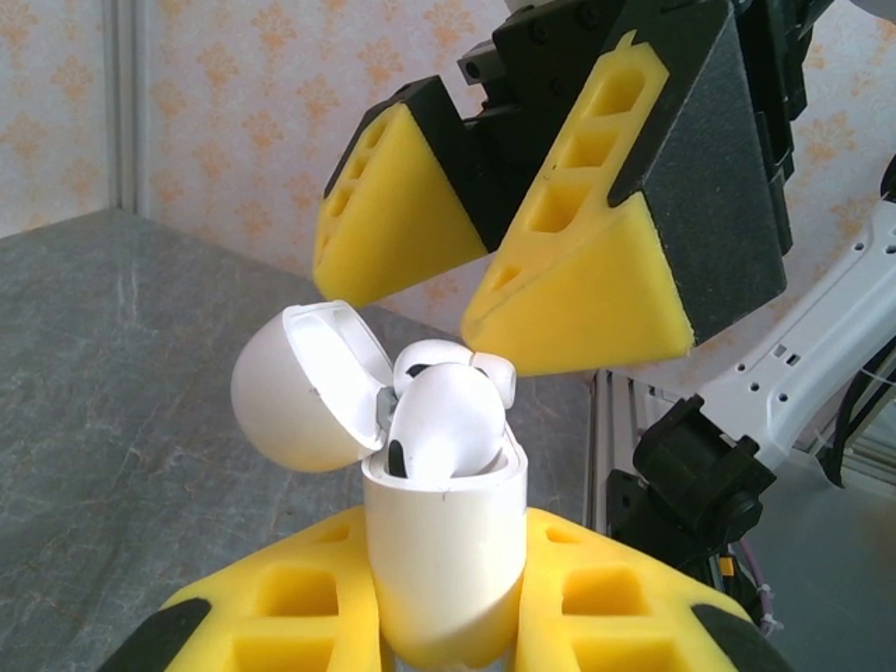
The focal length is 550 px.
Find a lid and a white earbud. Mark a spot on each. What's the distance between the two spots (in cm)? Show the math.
Lid: at (312, 371), depth ≈ 7.6 cm
White earbud: at (445, 433), depth ≈ 7.1 cm
Offset in the image plane ≈ 2.0 cm
Depth offset = 7.6 - 7.1 = 0.5 cm
Total distance = sqrt(offset in the image plane^2 + depth offset^2) = sqrt(2.0^2 + 0.5^2) = 2.1 cm
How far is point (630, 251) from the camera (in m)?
0.087
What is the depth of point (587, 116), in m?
0.100
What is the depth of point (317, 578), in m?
0.073
